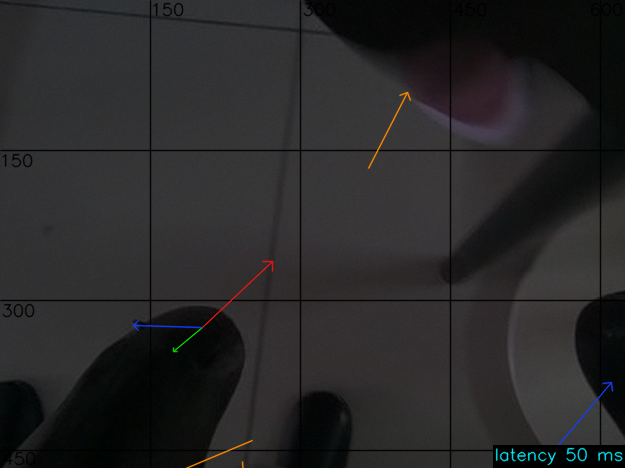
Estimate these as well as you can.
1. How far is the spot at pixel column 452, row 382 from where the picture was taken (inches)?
25.7 in
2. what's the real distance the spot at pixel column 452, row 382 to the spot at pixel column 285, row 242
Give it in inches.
9.3 in
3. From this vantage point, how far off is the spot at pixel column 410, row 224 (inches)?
26.0 in
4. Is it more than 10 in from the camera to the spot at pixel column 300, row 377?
yes
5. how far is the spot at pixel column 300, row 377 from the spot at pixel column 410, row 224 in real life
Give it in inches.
8.1 in
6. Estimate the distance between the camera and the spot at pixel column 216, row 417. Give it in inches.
3.9 in
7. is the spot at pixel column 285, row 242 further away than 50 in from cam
no
